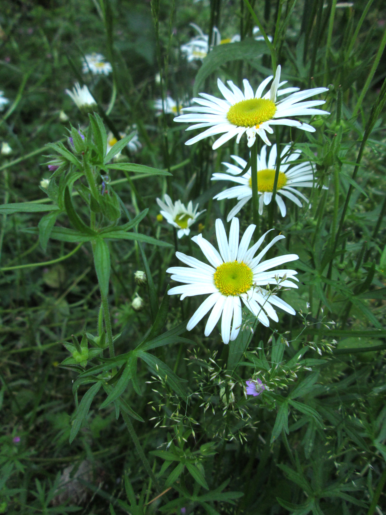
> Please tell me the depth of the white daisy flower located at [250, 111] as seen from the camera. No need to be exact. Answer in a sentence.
The white daisy flower located at [250, 111] sits 0.15 m from the camera.
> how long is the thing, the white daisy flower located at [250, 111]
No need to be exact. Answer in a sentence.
The physical length of the white daisy flower located at [250, 111] comes to roughly 0.05 m.
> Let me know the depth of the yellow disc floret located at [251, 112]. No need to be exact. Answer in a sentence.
The distance from the camera to the yellow disc floret located at [251, 112] is 0.15 m.
